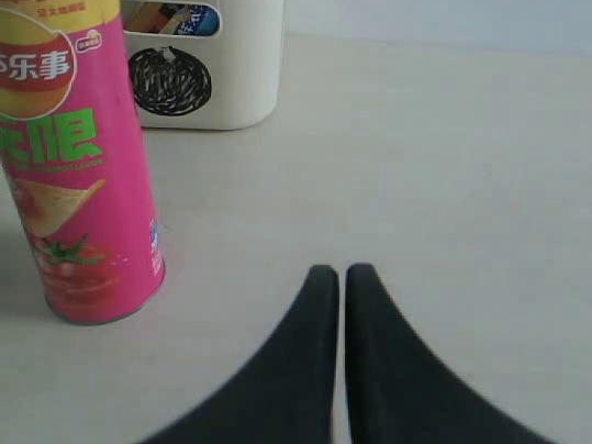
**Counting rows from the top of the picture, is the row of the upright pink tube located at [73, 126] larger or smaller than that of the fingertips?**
smaller

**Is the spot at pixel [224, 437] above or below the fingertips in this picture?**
below

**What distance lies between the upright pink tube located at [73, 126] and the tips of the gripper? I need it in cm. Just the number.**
18

